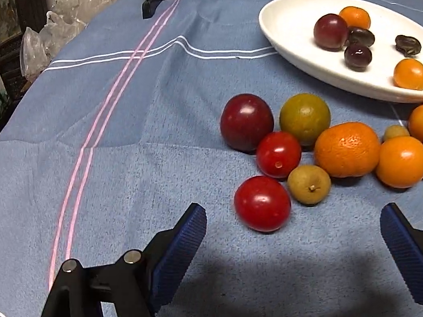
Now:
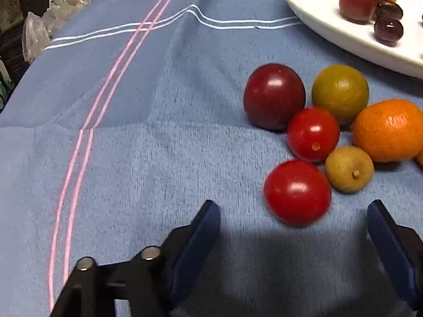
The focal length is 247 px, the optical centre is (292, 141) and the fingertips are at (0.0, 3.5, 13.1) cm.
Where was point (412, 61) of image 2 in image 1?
[375, 86]
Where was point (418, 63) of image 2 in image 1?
[381, 87]
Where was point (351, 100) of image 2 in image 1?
[311, 124]
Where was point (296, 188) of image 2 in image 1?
[260, 200]
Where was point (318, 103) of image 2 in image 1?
[284, 127]
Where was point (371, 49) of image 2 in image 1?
[337, 77]
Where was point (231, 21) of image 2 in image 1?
[215, 51]
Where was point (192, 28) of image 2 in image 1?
[179, 58]
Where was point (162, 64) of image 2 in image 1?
[152, 93]
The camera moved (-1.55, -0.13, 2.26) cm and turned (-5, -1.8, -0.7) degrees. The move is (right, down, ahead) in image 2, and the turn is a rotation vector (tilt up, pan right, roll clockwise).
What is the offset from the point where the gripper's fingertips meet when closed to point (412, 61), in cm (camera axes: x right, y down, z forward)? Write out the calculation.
Same point in image 1: (375, 86)
Lens distortion: too large to triangulate
Depth by eye: about 15.3 cm
Right of the camera: about 8.5 cm
Down from the camera: about -5.7 cm
Offset = (right, down, depth) - fingertips = (8.5, -5.7, 15.3) - (0.0, 3.5, 13.1) = (8.5, -9.2, 2.2) cm
Between the fingers? no
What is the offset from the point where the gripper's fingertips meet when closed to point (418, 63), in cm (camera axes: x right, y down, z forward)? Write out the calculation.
Same point in image 1: (381, 87)
Lens distortion: too large to triangulate
Depth by eye: about 15.3 cm
Right of the camera: about 9.0 cm
Down from the camera: about -5.6 cm
Offset = (right, down, depth) - fingertips = (9.0, -5.6, 15.3) - (0.0, 3.5, 13.1) = (9.0, -9.1, 2.2) cm
Between the fingers? no
